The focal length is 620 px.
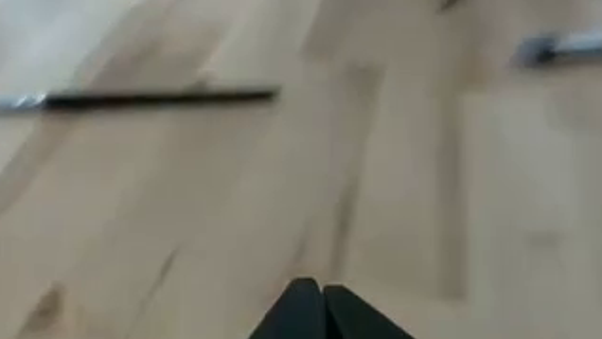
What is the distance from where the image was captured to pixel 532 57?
0.37 metres

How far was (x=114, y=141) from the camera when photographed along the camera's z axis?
0.25m

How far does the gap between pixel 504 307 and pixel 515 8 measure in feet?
0.95

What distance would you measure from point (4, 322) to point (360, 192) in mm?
137

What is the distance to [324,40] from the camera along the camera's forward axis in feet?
1.17

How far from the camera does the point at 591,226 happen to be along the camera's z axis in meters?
0.25

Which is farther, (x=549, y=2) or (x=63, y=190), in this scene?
(x=549, y=2)

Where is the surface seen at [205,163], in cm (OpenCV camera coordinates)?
(-3.9, -0.2, 24.8)

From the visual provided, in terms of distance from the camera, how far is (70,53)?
1.006 ft

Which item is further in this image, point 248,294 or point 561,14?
point 561,14

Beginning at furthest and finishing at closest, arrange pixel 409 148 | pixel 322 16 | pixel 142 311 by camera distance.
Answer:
pixel 322 16 → pixel 409 148 → pixel 142 311

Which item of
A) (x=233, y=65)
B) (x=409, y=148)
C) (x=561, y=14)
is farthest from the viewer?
(x=561, y=14)

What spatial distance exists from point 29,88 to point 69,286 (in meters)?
0.13

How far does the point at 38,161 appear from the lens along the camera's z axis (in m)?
0.23

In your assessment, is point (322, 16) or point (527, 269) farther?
point (322, 16)

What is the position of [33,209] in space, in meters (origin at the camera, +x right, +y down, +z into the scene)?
(-0.096, 0.014, 0.213)

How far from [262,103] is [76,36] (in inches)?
4.40

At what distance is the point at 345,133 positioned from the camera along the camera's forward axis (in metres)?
0.28

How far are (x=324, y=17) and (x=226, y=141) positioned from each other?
15.0 cm

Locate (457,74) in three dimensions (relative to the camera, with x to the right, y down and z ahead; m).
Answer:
(0.085, -0.051, 0.343)

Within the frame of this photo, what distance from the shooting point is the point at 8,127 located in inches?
9.83

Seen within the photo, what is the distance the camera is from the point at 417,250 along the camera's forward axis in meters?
0.22

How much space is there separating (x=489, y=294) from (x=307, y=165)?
8.9 centimetres
